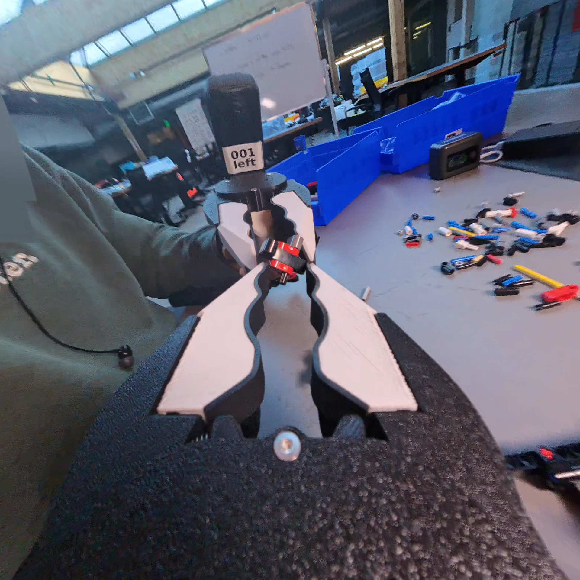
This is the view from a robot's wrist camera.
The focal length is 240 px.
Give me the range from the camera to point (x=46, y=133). 4.44 metres
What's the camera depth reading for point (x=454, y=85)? 3.49 metres
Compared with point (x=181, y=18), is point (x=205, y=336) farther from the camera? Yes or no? No
